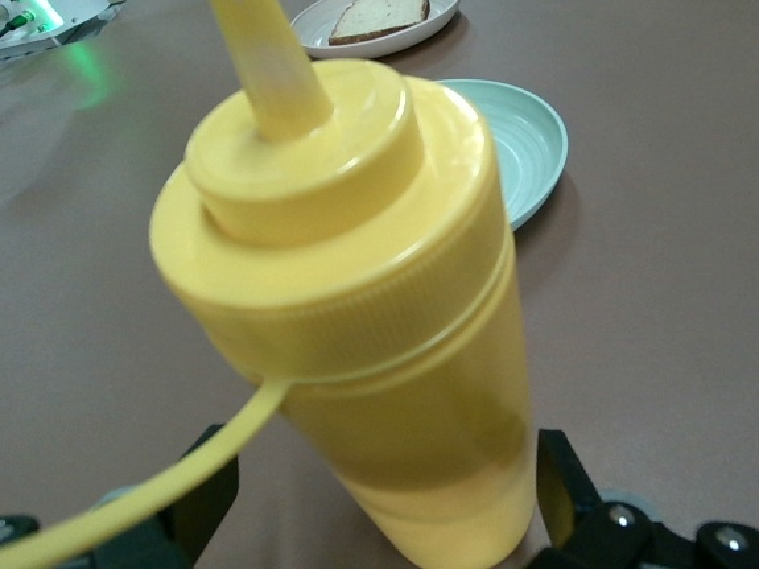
How far should I advance the hand so its fingertips are level with the mint green plate seen at x=529, y=145?
A: 10.9 in
B: 7.7 in
Answer: B
For the fingers to point straight at the mint green plate seen at x=529, y=145, how much horizontal and vertical travel is needed?
A: right: 3.3 in and down: 4.4 in
B: left: 3.3 in and down: 4.4 in
C: left: 3.3 in and up: 4.4 in
D: right: 3.3 in and up: 4.4 in
Answer: D
Am I, at my fingertips, closer than 3 in to the yellow squeeze bottle seen at x=371, y=304?
A: Yes
B: No
Answer: B
